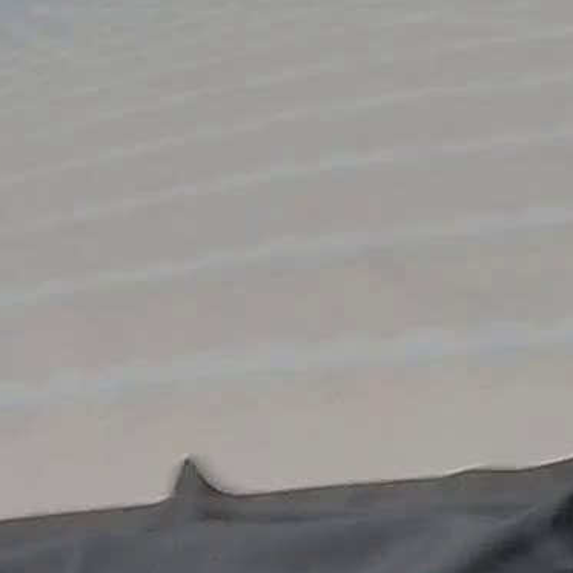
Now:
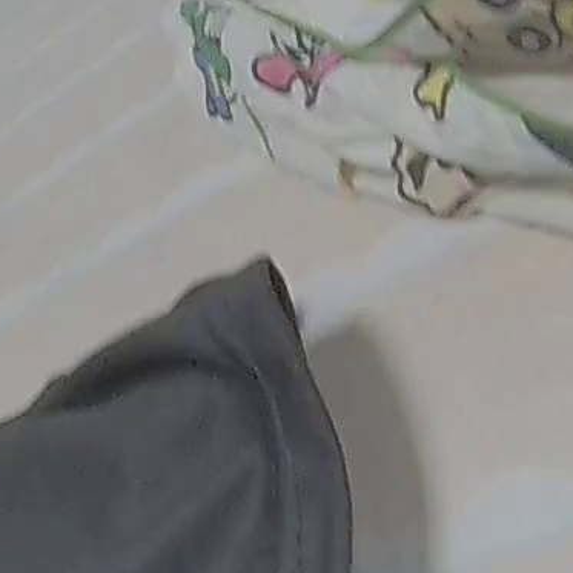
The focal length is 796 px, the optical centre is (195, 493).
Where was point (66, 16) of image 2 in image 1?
[412, 78]
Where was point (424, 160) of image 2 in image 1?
out of view
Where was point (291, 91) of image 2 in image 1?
out of view
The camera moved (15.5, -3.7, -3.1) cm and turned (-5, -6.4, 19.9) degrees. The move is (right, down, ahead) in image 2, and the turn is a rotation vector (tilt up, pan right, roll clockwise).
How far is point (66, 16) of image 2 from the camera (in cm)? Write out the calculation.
In image 1: (412, 78)
Lens distortion: too large to triangulate
Depth: about 43.3 cm
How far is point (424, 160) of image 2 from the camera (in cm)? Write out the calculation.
In image 1: out of view, so can't triangulate
Depth: about 16.9 cm
